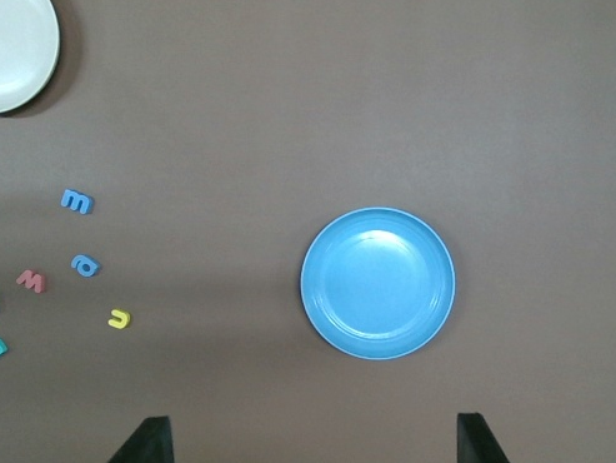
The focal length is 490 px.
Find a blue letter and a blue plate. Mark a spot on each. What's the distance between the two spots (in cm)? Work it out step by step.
Blue letter: pixel (74, 199), depth ≈ 63.9 cm
Blue plate: pixel (376, 274), depth ≈ 63.7 cm
Difference in the image plane ≈ 41.4 cm
Depth difference = 63.9 − 63.7 = 0.2 cm
Total distance = √(difference in the image plane² + depth difference²) = √(41.4² + 0.2²) = 41.4 cm
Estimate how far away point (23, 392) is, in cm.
66.7
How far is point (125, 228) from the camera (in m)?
0.647
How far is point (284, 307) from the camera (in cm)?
64.9
